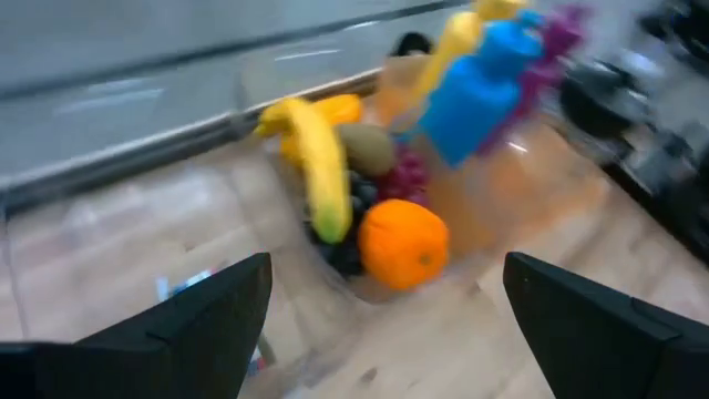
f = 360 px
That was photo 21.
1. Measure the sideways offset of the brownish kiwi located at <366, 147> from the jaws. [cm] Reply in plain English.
Probably 0.3 centimetres to the left.
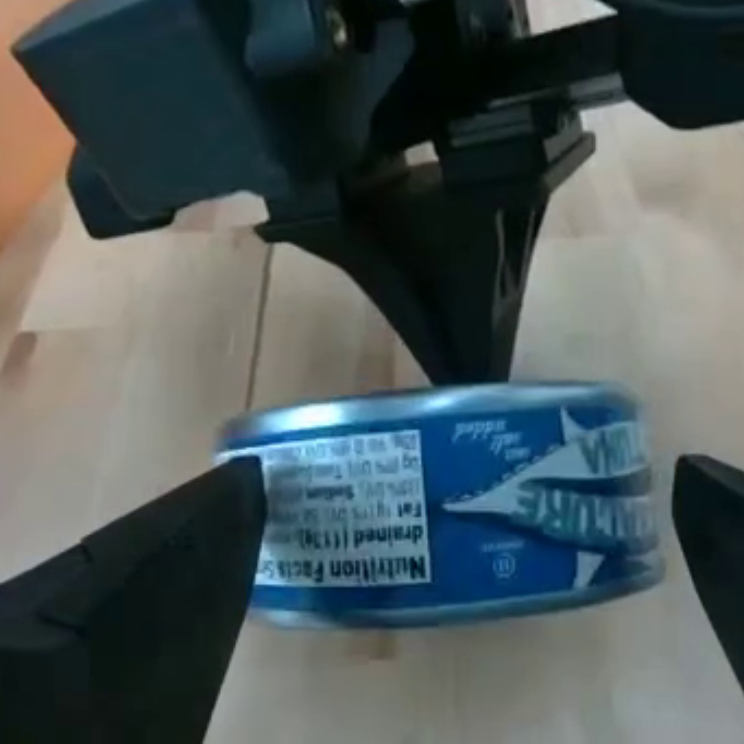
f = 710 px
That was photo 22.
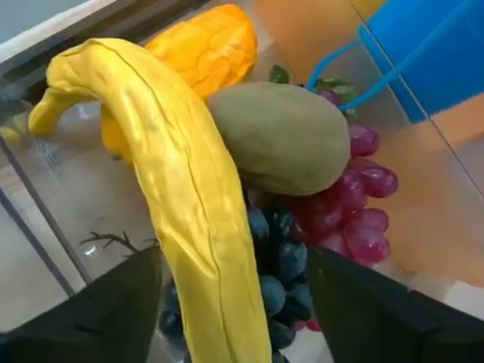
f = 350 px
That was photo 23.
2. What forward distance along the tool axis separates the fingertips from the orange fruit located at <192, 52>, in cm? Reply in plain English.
9.6 centimetres along the approach axis.
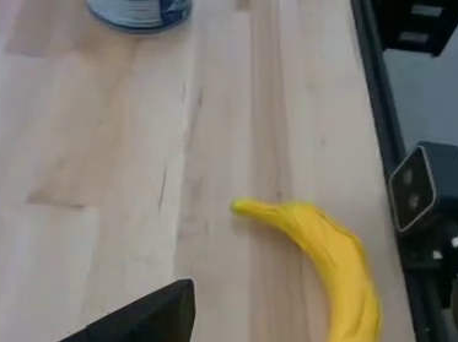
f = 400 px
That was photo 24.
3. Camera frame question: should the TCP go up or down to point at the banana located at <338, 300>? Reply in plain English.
Down, toward the banana located at <338, 300>.
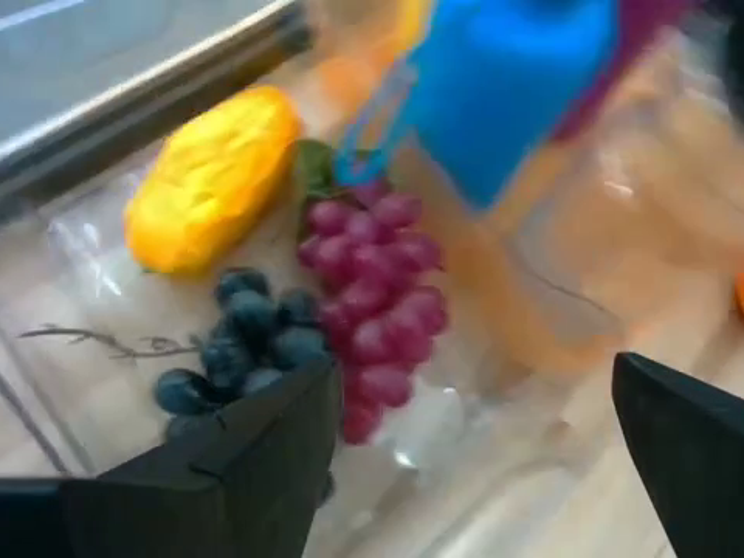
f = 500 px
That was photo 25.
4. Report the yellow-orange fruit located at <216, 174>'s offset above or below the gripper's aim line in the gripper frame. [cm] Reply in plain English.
2.4 centimetres up.
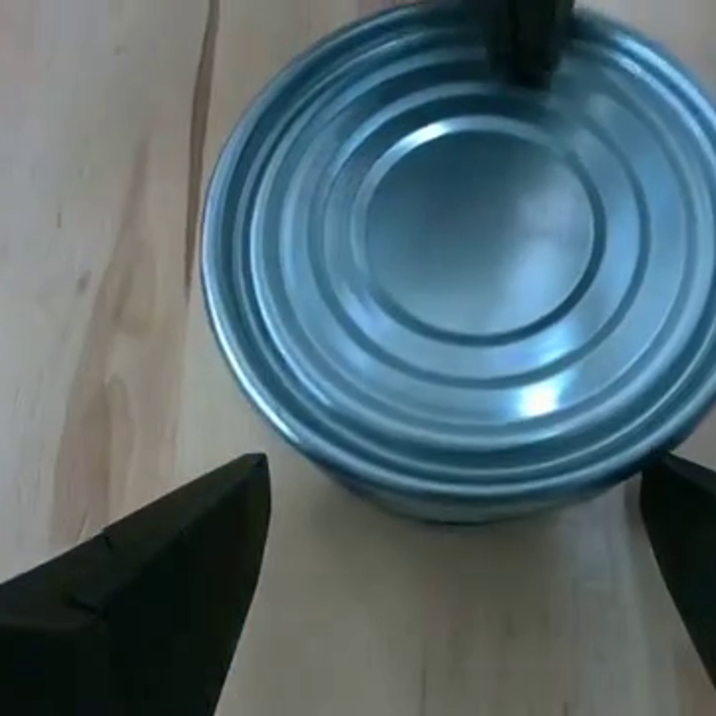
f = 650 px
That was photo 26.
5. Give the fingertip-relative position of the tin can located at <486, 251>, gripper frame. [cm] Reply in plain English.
Move the gripper 0.2 centimetres to the right, 3.9 centimetres up and 0.4 centimetres back.
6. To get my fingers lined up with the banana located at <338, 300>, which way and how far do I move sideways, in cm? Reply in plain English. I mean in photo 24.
For the banana located at <338, 300>: 1.4 centimetres to the right.
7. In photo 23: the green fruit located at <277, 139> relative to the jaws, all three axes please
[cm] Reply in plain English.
2.0 centimetres to the right, 2.8 centimetres up and 4.9 centimetres forward.
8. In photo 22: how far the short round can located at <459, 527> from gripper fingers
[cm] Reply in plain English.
1.3 centimetres in a straight line.
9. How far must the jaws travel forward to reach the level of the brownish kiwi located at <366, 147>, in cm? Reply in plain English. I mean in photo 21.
The brownish kiwi located at <366, 147>: 23.3 centimetres.
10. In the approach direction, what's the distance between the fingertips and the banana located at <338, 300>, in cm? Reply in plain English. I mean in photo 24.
8.0 centimetres forward.
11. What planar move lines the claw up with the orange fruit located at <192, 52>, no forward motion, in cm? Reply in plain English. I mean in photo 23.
You'd go 1.7 centimetres to the left and 6.3 centimetres up.
